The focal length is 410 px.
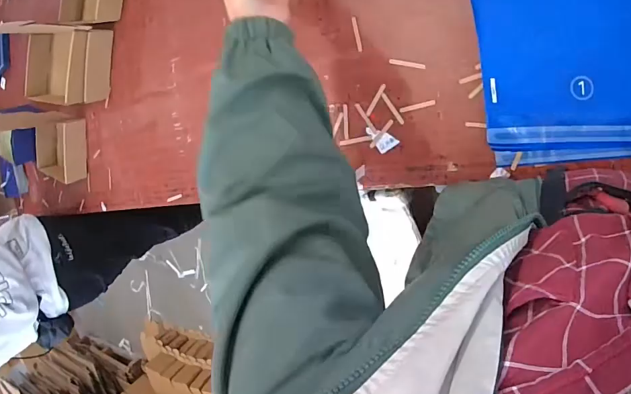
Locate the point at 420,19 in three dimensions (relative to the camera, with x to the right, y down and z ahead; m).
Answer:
(0.125, -0.231, 0.485)

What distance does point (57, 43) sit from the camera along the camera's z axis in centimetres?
77.7

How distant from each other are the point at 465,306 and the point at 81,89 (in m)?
0.88

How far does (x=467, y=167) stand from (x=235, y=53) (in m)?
0.32

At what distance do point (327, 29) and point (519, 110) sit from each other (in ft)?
0.93

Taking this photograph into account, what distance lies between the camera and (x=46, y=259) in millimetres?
901

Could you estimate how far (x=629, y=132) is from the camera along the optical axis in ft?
1.29

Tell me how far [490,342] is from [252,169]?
0.756ft

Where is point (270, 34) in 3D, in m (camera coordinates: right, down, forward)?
(-0.049, -0.152, 0.371)

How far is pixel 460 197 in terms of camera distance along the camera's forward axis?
1.538 feet

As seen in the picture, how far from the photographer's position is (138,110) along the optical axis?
0.79m

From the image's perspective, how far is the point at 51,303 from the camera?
936 millimetres

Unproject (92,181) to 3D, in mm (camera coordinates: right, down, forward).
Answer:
(-583, -42, 955)

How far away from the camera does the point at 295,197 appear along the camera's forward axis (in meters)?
0.32

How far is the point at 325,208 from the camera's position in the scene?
0.33 metres

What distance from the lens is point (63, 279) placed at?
0.95m
